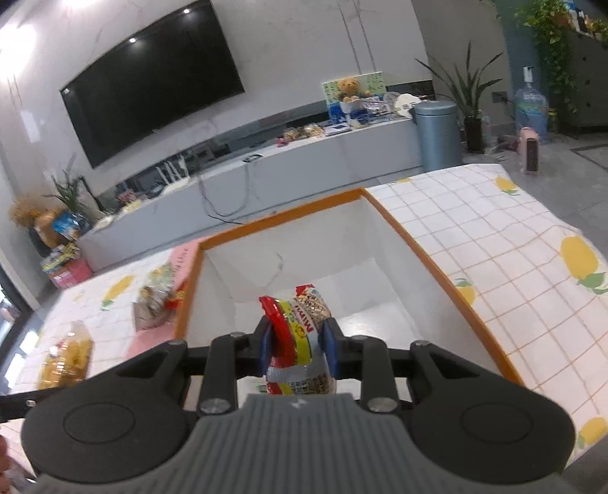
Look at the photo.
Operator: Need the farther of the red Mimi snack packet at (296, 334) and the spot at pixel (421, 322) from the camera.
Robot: spot at pixel (421, 322)
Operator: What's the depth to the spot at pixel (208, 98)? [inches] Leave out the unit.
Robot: 54.3
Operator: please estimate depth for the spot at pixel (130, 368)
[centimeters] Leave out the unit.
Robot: 6.8
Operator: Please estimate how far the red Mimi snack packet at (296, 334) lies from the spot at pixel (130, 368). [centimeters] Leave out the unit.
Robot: 7.0
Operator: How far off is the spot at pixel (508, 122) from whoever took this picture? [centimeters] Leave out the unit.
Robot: 154.7
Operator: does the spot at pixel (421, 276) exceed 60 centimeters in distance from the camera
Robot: Nope.
